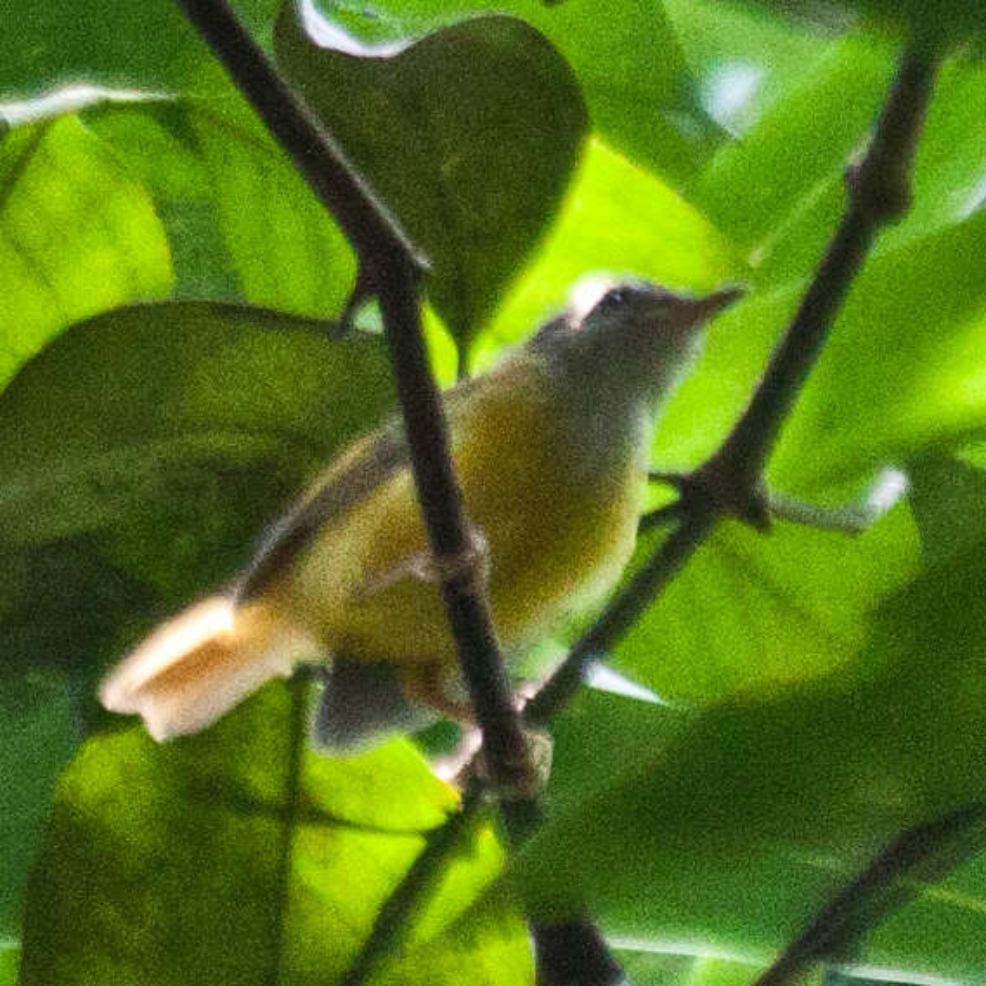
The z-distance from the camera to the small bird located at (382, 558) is 32.7 cm.
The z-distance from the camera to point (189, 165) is 28.1 cm.
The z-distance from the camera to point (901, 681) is 14.3 cm.
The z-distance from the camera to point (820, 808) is 14.2 cm.
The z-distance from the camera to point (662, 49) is 27.4 cm.
